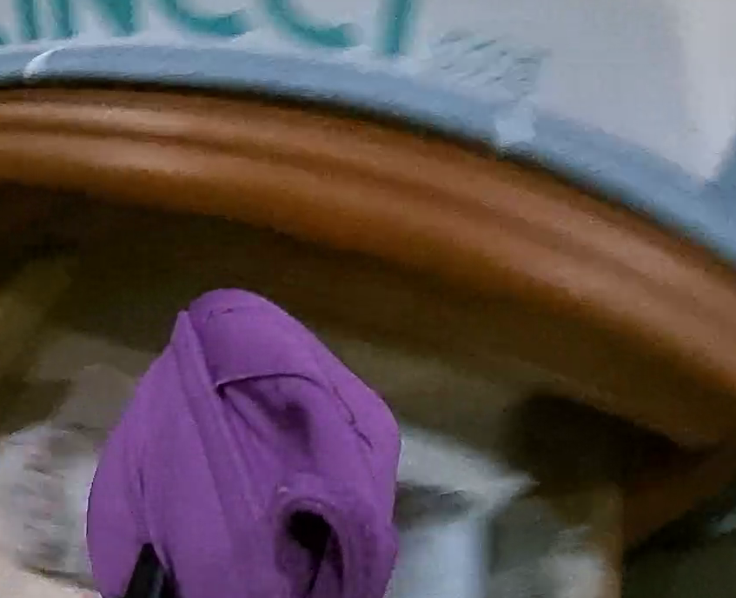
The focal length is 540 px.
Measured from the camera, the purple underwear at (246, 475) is 87 millimetres away.
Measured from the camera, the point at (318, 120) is 134 millimetres away.
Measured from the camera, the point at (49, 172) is 132 millimetres away.
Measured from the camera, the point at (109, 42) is 147 millimetres away.
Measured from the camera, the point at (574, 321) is 141 millimetres away.
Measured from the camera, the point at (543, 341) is 179 millimetres away.
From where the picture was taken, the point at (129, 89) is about 131 millimetres away.
